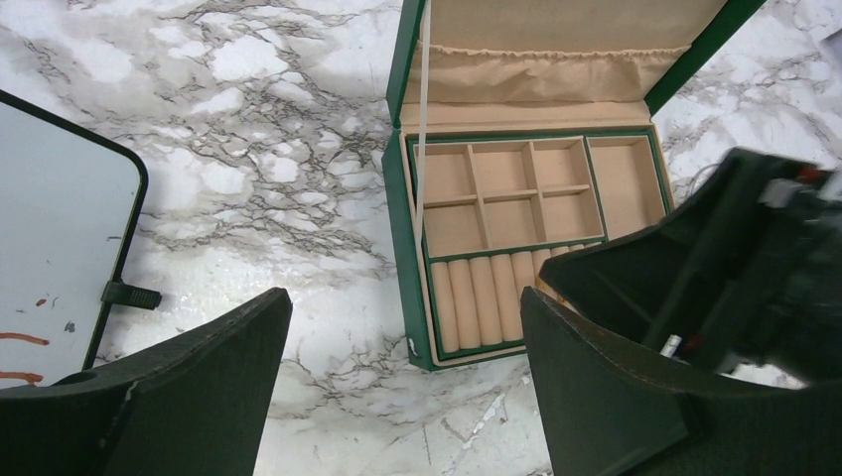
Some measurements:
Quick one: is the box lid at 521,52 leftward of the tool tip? No.
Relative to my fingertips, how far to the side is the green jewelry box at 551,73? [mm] Right 99 mm.
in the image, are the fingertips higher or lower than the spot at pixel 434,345 Higher.
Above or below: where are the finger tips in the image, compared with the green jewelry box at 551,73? Below.
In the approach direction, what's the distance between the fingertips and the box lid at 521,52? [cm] 20.0 cm.
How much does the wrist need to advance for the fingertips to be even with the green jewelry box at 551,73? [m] 0.207 m.
